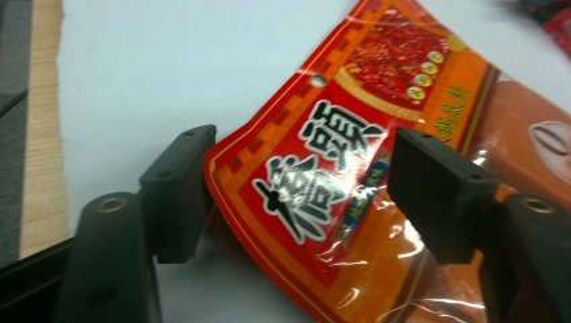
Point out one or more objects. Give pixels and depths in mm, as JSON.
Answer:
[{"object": "orange pack", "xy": [350, 155], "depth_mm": 123}]

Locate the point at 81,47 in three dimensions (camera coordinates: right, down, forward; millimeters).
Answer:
(-87, -49, 124)

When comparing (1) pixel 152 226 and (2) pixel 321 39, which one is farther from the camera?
(2) pixel 321 39

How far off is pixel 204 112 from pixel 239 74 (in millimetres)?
27

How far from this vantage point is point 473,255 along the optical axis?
0.078 meters

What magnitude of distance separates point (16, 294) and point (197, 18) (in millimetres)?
132

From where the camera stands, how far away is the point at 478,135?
13.5 cm

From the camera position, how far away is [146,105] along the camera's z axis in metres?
0.118

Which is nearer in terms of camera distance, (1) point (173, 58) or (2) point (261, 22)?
(1) point (173, 58)

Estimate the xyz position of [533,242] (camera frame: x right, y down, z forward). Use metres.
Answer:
(0.049, 0.016, 0.058)

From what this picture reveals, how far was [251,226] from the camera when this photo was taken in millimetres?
99

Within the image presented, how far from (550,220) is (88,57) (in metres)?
0.163

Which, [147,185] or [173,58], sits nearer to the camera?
[147,185]

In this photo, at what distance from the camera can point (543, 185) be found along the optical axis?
0.415 ft

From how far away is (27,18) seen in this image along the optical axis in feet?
0.439

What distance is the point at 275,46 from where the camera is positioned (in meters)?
0.150

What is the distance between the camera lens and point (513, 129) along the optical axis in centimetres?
13.8

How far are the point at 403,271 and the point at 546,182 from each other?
0.083 m
